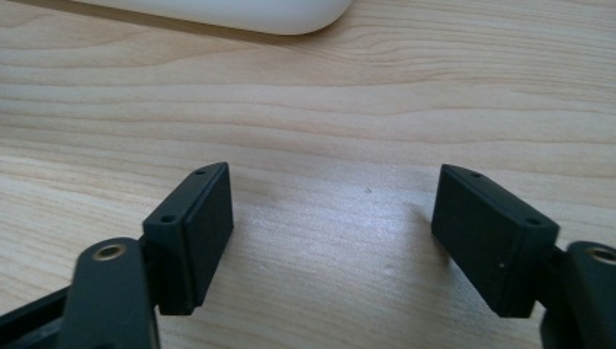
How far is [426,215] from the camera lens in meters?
0.11

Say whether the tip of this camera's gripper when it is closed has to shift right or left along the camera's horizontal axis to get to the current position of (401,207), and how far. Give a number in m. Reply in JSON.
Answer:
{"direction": "right", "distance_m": 0.024}

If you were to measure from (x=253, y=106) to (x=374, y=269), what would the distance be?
78 mm

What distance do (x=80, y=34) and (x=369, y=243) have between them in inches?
6.46

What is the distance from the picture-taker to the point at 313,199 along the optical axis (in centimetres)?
11.1

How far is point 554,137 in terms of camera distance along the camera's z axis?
0.407ft

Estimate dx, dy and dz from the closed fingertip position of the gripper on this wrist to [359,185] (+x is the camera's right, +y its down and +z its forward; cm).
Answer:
(1.0, -0.3, 0.1)

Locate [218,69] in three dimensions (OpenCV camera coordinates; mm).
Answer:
(-39, -47, 140)

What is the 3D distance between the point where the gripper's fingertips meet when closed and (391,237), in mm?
25

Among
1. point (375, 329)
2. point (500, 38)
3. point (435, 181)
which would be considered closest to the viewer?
point (375, 329)

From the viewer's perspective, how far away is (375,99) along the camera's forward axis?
132 millimetres

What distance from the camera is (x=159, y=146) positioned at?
120mm

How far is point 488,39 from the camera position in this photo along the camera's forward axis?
15.0cm

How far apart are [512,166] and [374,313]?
0.250ft

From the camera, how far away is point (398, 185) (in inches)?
4.47

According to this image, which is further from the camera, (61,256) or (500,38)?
(500,38)

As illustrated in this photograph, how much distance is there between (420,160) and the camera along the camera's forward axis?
0.12 m

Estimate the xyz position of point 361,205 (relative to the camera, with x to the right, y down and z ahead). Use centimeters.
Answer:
(1.9, 1.1, 11.0)

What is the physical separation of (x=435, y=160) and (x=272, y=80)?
7.4 cm

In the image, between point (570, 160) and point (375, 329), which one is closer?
point (375, 329)

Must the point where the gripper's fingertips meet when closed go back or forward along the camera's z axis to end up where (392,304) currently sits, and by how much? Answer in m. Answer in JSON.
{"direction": "back", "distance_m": 0.017}

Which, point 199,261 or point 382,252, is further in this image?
point 382,252

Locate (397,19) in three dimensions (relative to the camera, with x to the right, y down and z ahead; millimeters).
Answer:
(45, -77, 157)

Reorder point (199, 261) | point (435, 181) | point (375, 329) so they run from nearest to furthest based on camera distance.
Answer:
1. point (199, 261)
2. point (375, 329)
3. point (435, 181)

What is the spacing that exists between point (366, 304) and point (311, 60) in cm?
10.4

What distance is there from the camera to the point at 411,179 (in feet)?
0.38

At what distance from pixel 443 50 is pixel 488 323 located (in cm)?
11.6
